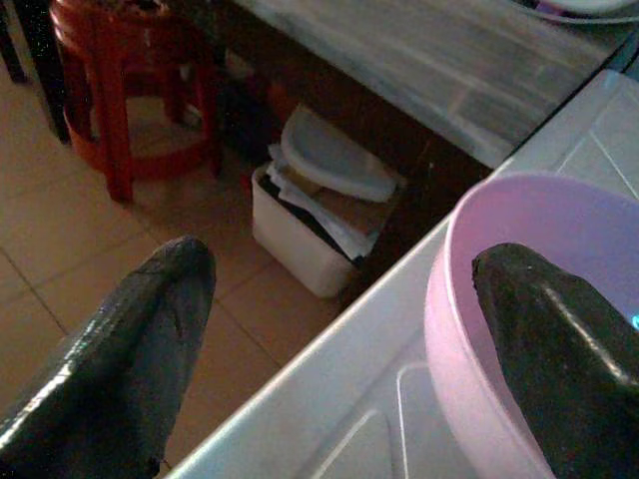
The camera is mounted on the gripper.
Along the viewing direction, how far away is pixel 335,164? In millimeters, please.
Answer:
869mm.
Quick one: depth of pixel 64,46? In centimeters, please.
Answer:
82.4cm.
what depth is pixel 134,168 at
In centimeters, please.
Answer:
I'd estimate 96.8cm.
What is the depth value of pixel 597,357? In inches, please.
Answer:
Maybe 2.4in.
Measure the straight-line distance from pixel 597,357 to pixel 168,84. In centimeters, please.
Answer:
I'd say 126.6cm.
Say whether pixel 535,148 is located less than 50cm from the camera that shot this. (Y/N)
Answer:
Y.
